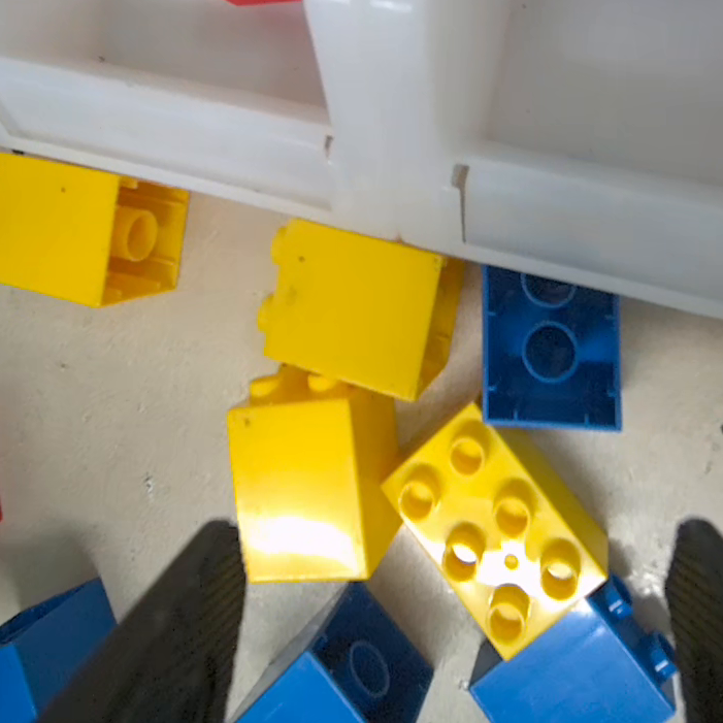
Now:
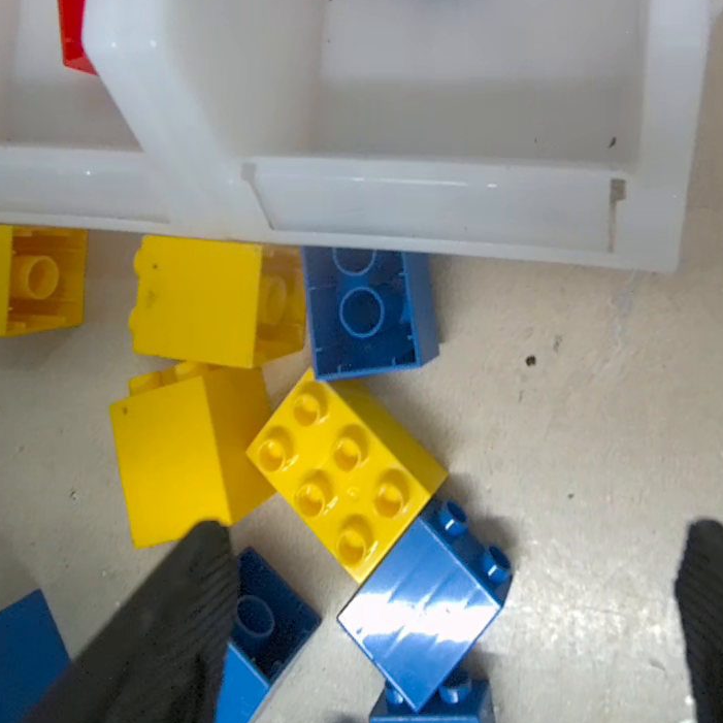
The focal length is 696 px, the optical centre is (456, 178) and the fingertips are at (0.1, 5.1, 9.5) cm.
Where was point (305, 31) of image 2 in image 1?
out of view
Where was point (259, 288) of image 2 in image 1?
[432, 308]
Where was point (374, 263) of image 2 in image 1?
[574, 297]
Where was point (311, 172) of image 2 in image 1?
[543, 190]
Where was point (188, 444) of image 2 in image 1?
[321, 473]
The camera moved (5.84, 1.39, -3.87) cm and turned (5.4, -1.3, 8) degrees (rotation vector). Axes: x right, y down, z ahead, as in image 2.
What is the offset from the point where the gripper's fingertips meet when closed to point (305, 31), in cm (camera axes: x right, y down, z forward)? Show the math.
Same point in image 1: out of view, so can't triangulate
Depth by eye ≈ 21.4 cm
Right of the camera ≈ -4.6 cm
Down from the camera ≈ -4.2 cm
Offset = (right, down, depth) - fingertips = (-4.6, -4.2, 21.4) - (0.1, 5.1, 9.5) = (-4.7, -9.3, 11.9) cm
Between the fingers? no
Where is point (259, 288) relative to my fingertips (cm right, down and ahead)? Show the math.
Same point in image 1: (432, 308)
Lens distortion: small
With the camera's turn undone = (432, 308) rotated by (-5.4, 1.3, -8) degrees = (471, 378)
Shift in x = 471 - 259 = 212 px
Pixels from centre = 471 - 456 = 15 px
Depth = (focal length × move right - pixels from centre × move ahead) / shift = (696 × 5.84 - 15 × (-3.87)) / 212 = (4064.64 - (-58.05)) / 212 = 4122.69 / 212 = 19.4 cm
Right of the camera ≈ -5.5 cm
Down from the camera ≈ 2.9 cm
Offset = (right, down, depth) - fingertips = (-5.5, 2.9, 19.4) - (0.1, 5.1, 9.5) = (-5.6, -2.2, 9.9) cm
Between the fingers? no
